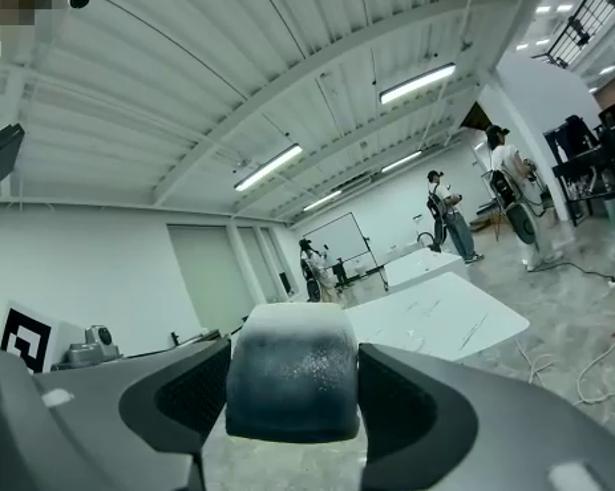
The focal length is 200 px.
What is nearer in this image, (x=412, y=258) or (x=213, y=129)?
(x=213, y=129)

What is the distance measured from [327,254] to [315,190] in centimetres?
168.8

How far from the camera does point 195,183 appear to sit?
2.818 m

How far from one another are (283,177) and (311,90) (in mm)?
1684

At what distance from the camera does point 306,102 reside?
7.266ft

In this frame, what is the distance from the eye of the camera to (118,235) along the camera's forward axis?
6.610ft

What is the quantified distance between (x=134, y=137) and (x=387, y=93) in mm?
2903

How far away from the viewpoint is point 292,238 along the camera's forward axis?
17.711 ft

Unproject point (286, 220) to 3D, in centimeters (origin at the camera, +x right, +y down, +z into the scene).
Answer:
(-55.4, -64.4, 519.0)

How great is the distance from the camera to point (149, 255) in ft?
7.637

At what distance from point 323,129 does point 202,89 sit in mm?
1969

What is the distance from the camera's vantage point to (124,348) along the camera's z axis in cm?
158.4

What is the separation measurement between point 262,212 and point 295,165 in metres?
1.606

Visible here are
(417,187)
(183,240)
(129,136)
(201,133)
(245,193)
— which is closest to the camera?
(129,136)

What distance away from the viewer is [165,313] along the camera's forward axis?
7.231 feet

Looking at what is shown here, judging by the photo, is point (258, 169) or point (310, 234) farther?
point (310, 234)

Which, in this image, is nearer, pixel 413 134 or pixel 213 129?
pixel 213 129

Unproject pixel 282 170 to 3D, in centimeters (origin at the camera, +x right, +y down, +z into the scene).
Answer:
(-47.6, -144.2, 369.8)

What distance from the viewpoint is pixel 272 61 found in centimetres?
147.7

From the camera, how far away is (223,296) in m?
3.477

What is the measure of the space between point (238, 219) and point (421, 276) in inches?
156.06

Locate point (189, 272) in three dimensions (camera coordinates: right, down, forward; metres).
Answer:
(-1.971, 0.456, 3.030)

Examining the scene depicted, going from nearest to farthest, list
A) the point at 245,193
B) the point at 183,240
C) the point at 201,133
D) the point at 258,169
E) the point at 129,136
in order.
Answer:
the point at 129,136
the point at 201,133
the point at 258,169
the point at 183,240
the point at 245,193
